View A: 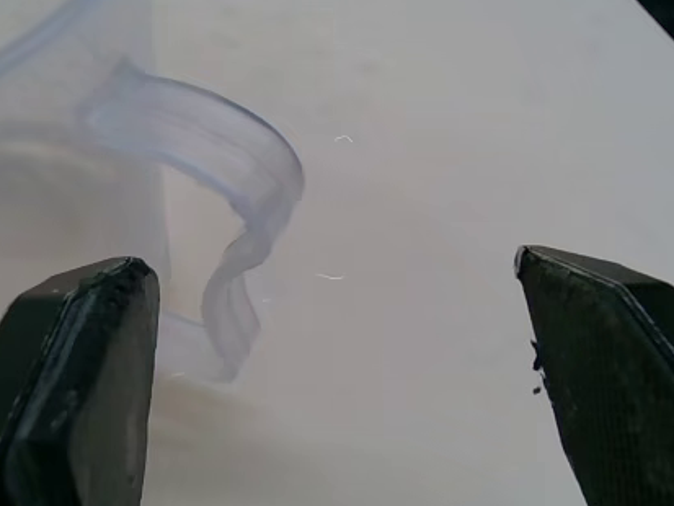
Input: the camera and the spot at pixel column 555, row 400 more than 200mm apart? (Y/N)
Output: N
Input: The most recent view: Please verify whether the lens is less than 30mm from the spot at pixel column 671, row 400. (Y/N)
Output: N
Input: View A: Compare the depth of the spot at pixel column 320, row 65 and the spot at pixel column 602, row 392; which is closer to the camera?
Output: the spot at pixel column 602, row 392
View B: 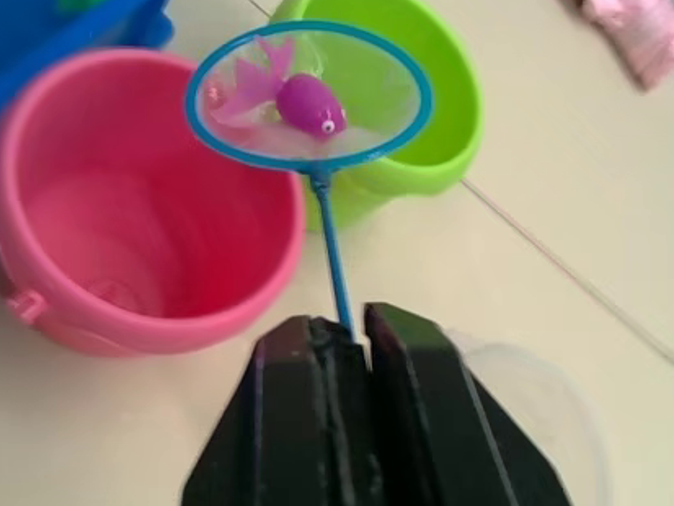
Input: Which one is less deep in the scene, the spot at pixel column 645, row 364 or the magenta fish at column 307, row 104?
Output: the magenta fish at column 307, row 104
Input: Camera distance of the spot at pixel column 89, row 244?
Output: 273mm
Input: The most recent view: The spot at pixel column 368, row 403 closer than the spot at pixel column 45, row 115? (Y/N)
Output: Y
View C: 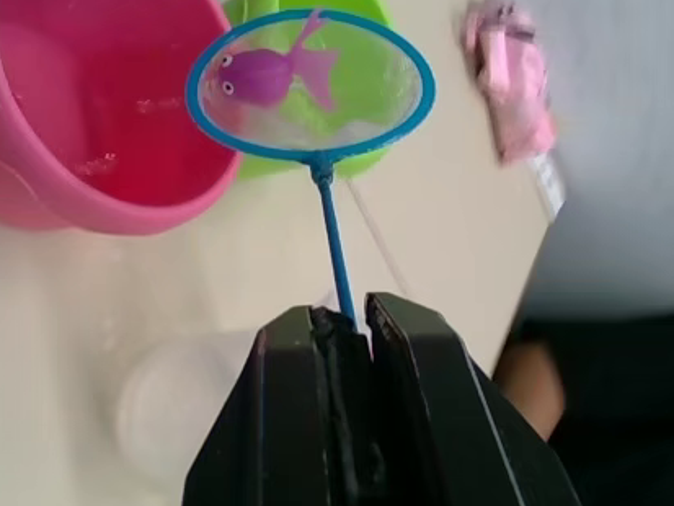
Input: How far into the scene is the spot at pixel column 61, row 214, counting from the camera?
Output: 206mm
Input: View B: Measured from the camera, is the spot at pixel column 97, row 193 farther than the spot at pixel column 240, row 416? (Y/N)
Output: Y
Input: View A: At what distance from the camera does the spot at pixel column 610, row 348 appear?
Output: 74mm
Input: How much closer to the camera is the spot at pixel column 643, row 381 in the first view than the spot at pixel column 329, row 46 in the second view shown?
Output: 150mm
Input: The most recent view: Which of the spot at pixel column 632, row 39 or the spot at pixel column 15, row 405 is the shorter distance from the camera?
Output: the spot at pixel column 15, row 405
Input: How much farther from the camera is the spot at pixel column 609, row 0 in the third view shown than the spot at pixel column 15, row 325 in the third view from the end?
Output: 661mm
